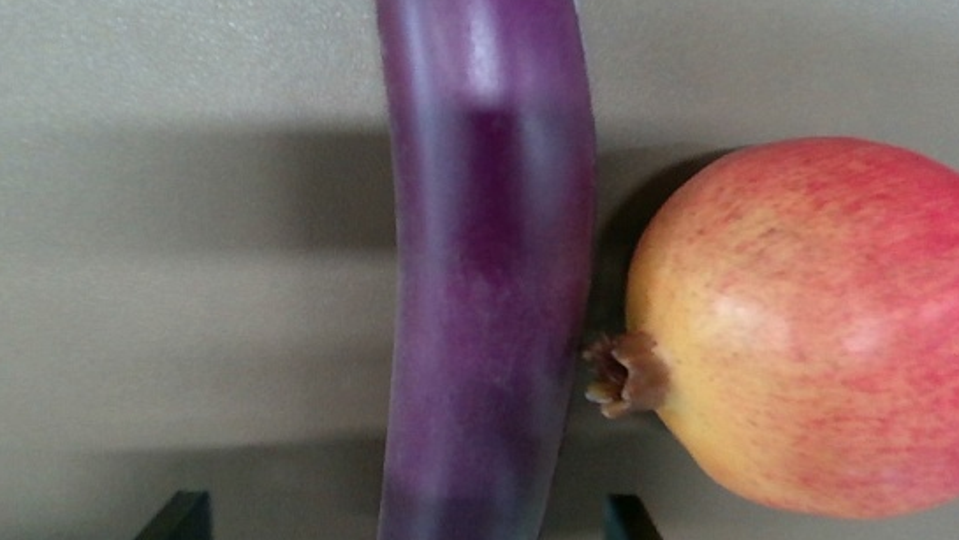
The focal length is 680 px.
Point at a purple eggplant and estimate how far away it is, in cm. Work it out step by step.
Position in the image: (481, 262)
Edge pixels: (398, 244), (591, 246)
Span in pixels = sqrt((591 - 398)**2 + (246 - 244)**2) = 193 px
True span ~ 3.7 cm
Depth = focal length * true span / span in pixels = 680 * 3.7 / 193 = 13.0 cm
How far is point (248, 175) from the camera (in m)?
0.15
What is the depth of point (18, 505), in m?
0.16
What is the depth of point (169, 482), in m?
0.17
